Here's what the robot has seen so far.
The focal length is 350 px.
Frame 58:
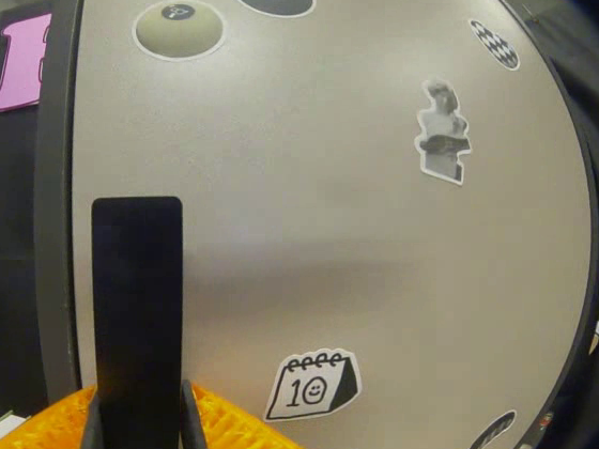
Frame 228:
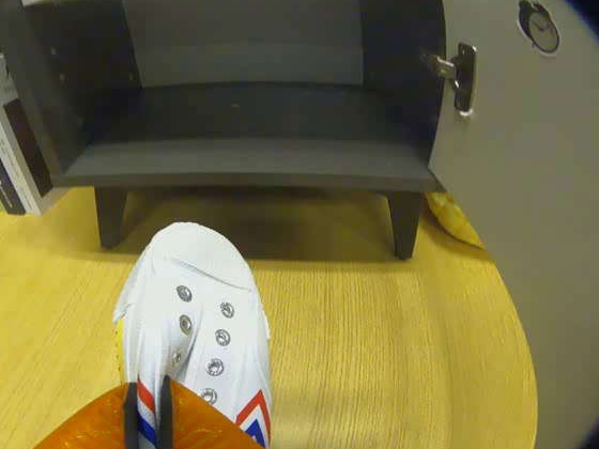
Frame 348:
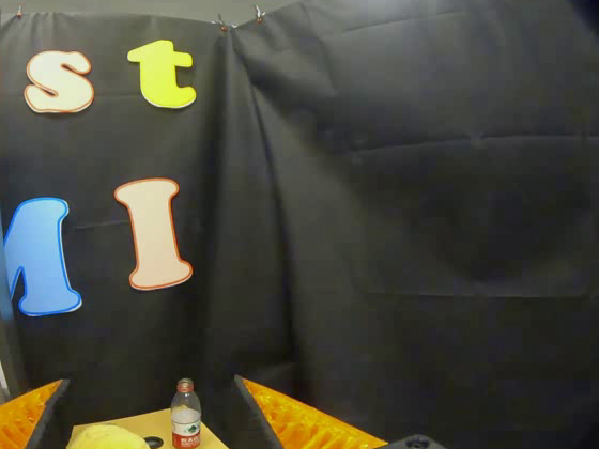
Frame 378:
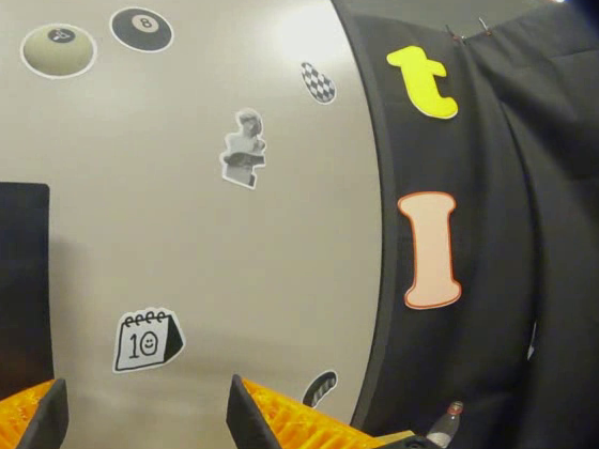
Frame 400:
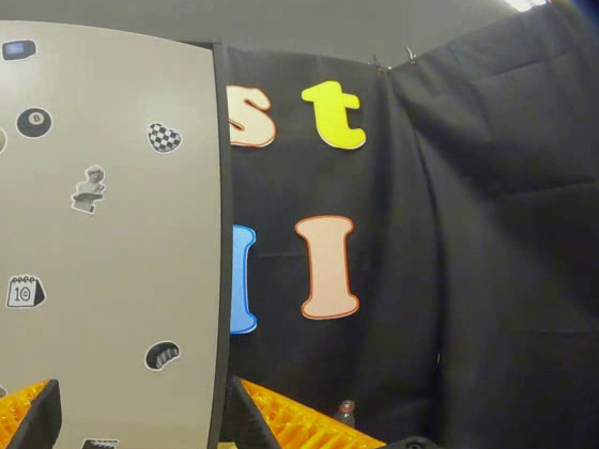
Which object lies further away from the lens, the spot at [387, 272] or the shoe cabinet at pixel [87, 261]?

The spot at [387, 272].

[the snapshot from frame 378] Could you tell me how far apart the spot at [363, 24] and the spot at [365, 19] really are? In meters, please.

0.028 meters.

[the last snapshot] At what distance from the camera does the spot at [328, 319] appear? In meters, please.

0.894 meters.

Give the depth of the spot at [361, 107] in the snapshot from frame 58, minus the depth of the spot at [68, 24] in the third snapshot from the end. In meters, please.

-0.525 meters.

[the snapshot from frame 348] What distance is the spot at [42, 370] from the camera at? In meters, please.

0.591 meters.

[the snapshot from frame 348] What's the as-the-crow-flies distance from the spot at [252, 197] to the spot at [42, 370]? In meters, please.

0.735 meters.

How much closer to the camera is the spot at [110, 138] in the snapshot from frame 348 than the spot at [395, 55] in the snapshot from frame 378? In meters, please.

0.128 meters.

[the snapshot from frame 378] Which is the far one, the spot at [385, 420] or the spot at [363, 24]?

The spot at [363, 24].

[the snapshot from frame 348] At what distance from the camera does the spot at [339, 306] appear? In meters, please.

0.839 meters.

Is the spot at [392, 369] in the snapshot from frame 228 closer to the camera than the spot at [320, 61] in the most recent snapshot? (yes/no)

Yes.

